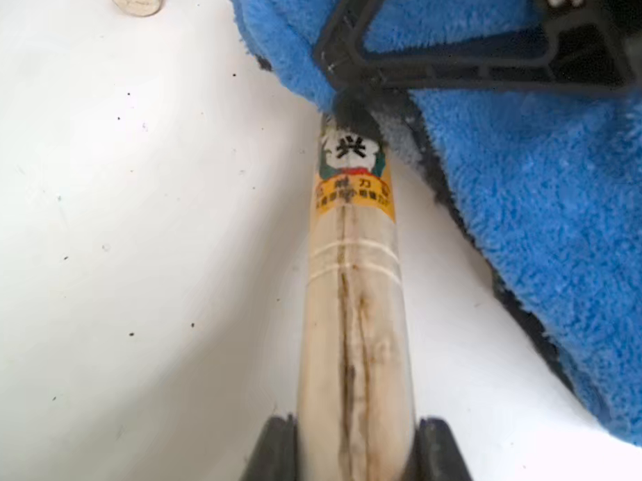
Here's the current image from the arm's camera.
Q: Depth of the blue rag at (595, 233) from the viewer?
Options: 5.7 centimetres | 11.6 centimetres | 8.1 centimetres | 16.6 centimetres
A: 11.6 centimetres
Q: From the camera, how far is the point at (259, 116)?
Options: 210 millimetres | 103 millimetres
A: 210 millimetres
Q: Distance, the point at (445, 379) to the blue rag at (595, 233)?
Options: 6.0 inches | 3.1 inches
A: 3.1 inches
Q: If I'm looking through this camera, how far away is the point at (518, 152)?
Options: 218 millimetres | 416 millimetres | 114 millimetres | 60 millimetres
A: 114 millimetres
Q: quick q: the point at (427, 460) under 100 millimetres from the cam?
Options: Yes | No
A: Yes
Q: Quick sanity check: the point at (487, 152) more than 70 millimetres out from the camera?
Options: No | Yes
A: Yes
